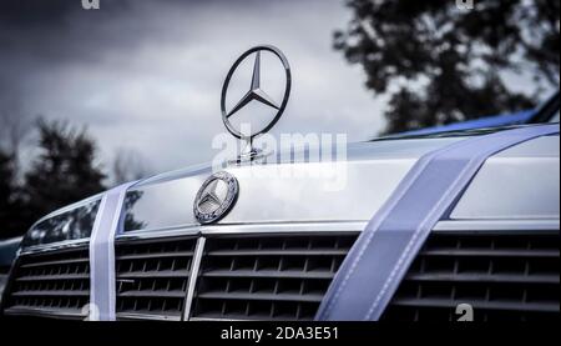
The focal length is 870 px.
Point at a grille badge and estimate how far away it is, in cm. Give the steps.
Location: (216, 197)
Edge pixels: (198, 221), (231, 175)
Size in pixels = √((231 - 198)² + (221 - 175)²) = 57 px
Real size ≈ 5.2 cm
Distance = focal length · real size / size in pixels = 870 · 5.2 / 57 = 79.4 cm
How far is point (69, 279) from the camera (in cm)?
91.2
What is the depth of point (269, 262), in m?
0.75
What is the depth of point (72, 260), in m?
0.92
